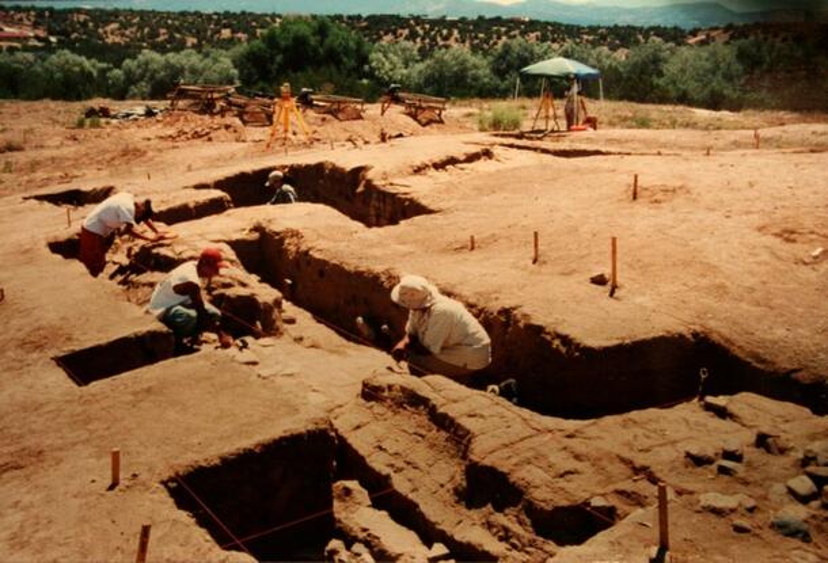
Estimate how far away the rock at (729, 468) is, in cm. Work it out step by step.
Edge pixels: (716, 465), (741, 469)
Real span ≈ 16.1 cm
Apparent span = √((741 - 716)² + (469 - 465)²) = 25 px
Focal length ≈ 850 px
Depth = focal length × real span / apparent span = 850 × 16.1 / 25 = 547.4 cm
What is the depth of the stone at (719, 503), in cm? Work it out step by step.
Edge pixels: (699, 498), (740, 504)
Real span ≈ 23.7 cm
Apparent span = √((740 - 699)² + (504 - 498)²) = 41 px
Depth = focal length × real span / apparent span = 850 × 23.7 / 41 = 491.3 cm
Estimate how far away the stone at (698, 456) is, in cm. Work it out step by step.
Edge pixels: (684, 455), (716, 455)
Real span ≈ 21.2 cm
Apparent span = 716 - 684 = 32 px
Depth = focal length × real span / apparent span = 850 × 21.2 / 32 = 563.1 cm
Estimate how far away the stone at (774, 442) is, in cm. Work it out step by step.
Edge pixels: (754, 437), (790, 449)
Real span ≈ 24.8 cm
Apparent span = √((790 - 754)² + (449 - 437)²) = 38 px
Depth = focal length × real span / apparent span = 850 × 24.8 / 38 = 554.7 cm
